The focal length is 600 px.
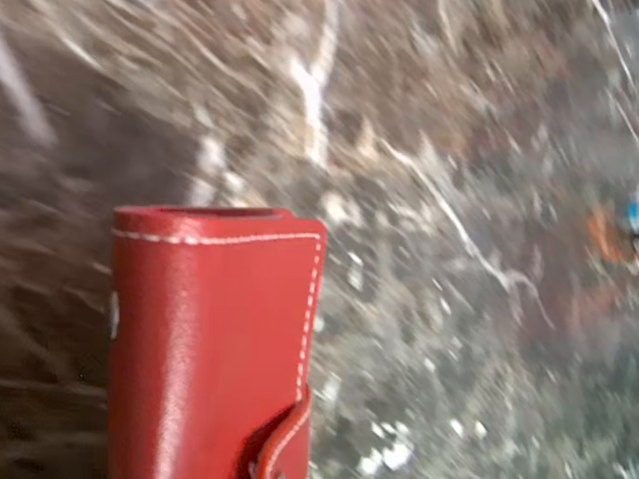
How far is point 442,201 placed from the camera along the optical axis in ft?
1.015

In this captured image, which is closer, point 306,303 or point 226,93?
point 306,303

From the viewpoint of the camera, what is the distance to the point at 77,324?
0.137m

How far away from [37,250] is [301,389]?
0.214 feet

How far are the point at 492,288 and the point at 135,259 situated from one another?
298 mm

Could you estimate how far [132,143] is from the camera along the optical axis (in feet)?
0.501

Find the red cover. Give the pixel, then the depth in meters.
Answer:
(206, 376), 0.091 meters

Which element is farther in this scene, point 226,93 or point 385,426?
point 385,426

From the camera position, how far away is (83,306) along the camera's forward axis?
139mm

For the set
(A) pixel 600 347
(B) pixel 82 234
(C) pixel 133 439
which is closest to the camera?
(C) pixel 133 439

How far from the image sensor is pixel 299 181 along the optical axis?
215 mm

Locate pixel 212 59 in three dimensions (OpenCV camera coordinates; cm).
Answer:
(-3.3, -5.1, 17.9)

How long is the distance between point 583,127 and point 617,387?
0.201m

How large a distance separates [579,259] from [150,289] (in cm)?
45.5

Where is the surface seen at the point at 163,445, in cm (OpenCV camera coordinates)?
(-2.3, 2.8, 8.5)

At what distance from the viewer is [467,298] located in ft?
1.085

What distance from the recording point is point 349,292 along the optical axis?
0.787 feet

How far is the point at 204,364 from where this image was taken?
0.091 meters
